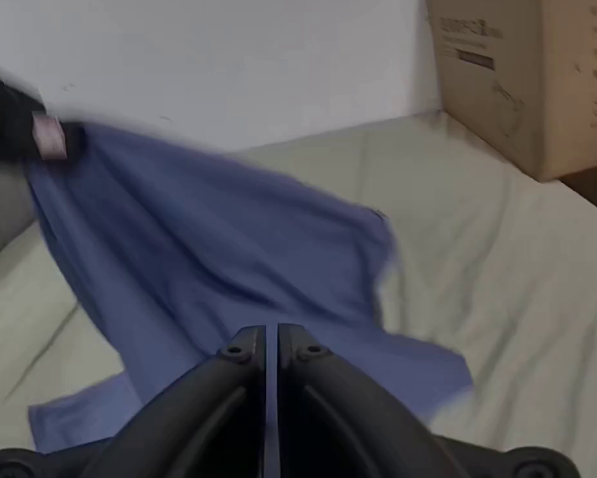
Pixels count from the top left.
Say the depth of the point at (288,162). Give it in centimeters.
Around 101.1 cm
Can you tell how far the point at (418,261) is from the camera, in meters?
Around 0.550 m
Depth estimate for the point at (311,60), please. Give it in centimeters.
Around 105.9 cm
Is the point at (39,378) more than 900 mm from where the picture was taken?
Nope
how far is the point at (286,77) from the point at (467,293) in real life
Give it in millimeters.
Around 893 mm
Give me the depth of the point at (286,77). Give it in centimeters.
Around 108.7 cm
